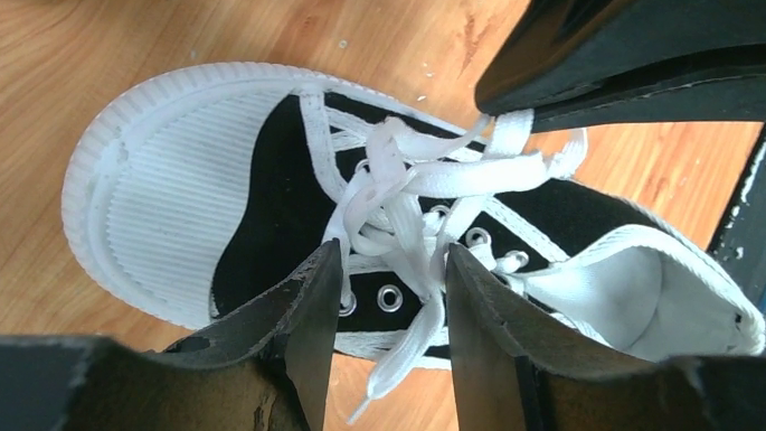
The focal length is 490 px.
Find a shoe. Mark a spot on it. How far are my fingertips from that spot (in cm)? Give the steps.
Where the fingertips would meet: pixel (392, 253), depth ≈ 14.9 cm
Shoe: pixel (247, 160), depth ≈ 14.6 cm
Forward = object depth - fingertip depth = 14.6 - 14.9 = -0.3 cm
Right of the fingertips ≈ -4.4 cm
Down from the fingertips ≈ -2.8 cm
Straight-line distance = sqrt(forward^2 + right^2 + down^2) = sqrt((-0.3)^2 + (-4.4)^2 + (-2.8)^2) = 5.2 cm
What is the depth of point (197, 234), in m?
0.142
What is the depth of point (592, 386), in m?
0.044
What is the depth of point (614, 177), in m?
0.259
